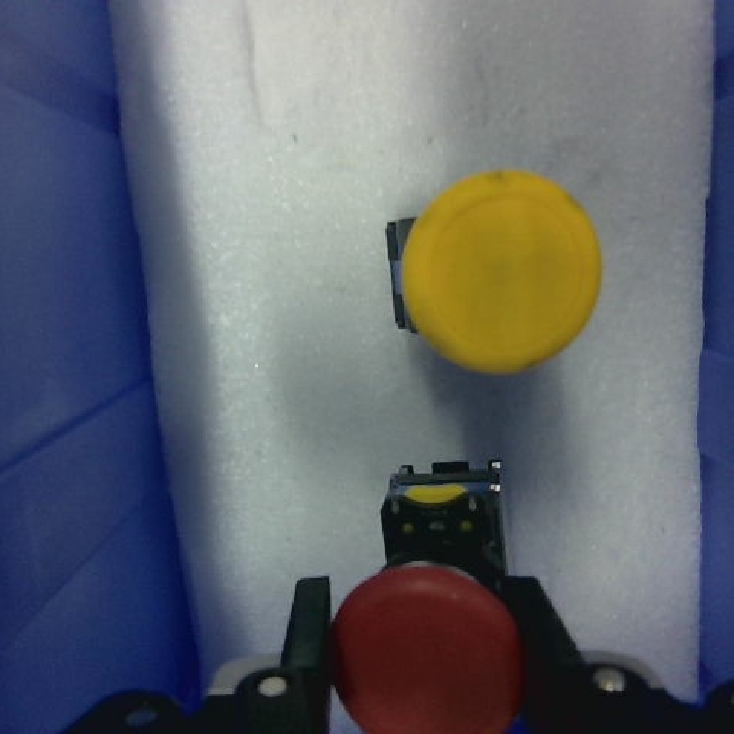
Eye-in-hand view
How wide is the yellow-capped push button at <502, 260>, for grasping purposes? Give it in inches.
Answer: 1.5 in.
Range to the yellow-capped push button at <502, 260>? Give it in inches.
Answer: 5.3 in.
